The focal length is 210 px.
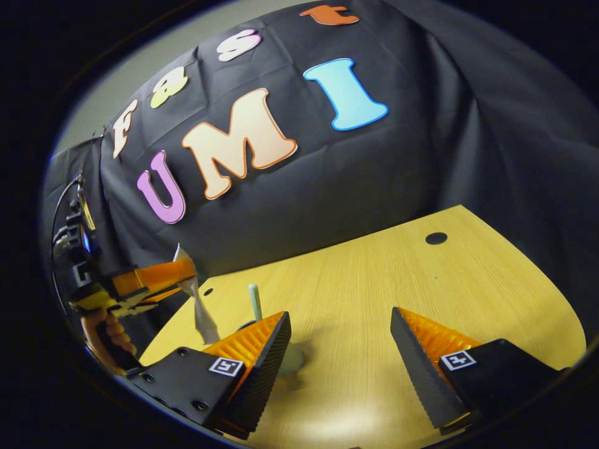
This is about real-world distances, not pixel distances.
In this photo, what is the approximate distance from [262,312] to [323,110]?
0.639 metres

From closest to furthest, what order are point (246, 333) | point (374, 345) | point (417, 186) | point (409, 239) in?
1. point (246, 333)
2. point (374, 345)
3. point (409, 239)
4. point (417, 186)

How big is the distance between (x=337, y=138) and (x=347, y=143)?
0.035 meters

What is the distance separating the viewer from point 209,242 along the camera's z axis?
78.0cm

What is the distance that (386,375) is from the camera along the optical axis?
0.163 meters

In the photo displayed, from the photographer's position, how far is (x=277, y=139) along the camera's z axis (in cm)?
56.5

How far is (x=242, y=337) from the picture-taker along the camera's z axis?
0.105 metres

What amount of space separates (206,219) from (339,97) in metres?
0.671

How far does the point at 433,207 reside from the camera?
0.495 metres

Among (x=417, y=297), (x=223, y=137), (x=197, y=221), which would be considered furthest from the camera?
(x=197, y=221)

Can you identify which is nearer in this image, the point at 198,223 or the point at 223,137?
the point at 223,137

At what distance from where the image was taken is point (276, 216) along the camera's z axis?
0.649 metres

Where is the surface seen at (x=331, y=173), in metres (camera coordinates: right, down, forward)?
(0.087, -0.164, 0.545)

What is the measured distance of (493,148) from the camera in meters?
0.339

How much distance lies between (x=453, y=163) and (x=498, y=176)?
17.6 centimetres

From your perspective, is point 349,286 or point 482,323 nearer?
point 482,323

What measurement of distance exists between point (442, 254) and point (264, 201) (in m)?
0.533

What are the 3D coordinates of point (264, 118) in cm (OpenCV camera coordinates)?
(-13.0, -38.0, 54.9)

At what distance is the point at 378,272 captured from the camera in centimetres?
38.2

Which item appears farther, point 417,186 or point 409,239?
point 417,186

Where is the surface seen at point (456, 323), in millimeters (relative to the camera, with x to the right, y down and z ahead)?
(204, 155, 176)

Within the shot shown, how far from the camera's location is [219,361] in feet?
0.228

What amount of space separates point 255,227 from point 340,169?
0.360 metres
